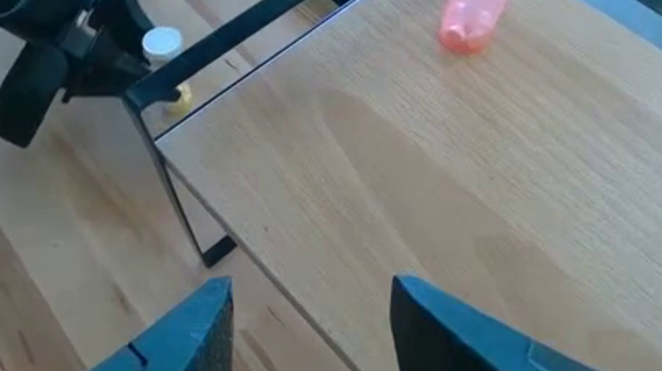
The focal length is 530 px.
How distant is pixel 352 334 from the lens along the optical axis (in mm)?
187

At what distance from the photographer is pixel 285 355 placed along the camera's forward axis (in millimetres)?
326

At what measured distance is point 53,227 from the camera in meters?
0.353

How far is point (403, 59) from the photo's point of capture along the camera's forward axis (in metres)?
0.248

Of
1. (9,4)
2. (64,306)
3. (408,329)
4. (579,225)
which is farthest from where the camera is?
(64,306)

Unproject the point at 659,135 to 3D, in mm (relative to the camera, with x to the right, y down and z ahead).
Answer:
(137, -21, 240)

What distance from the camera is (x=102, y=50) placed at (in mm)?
344

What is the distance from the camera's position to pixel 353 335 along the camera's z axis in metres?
0.187

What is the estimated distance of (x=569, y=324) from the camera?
19.6cm

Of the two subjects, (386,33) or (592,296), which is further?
(386,33)

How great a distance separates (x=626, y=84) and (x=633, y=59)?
1.5 centimetres

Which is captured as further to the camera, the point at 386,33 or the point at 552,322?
the point at 386,33

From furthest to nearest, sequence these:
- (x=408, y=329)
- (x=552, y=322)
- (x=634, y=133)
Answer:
(x=634, y=133)
(x=552, y=322)
(x=408, y=329)

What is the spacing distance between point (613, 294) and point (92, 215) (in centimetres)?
31.2

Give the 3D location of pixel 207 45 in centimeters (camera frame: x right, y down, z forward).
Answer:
(-4.7, -5.3, 20.1)

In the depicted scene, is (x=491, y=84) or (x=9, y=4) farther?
(x=9, y=4)

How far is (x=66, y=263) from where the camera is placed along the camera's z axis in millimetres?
341

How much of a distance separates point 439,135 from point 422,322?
15.1cm

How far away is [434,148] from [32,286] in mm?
276

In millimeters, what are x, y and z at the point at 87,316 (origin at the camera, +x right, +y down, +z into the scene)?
(-157, 85, 326)

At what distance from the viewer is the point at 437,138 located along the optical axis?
0.230 metres

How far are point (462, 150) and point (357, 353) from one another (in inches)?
3.79

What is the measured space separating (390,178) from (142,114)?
0.328 feet
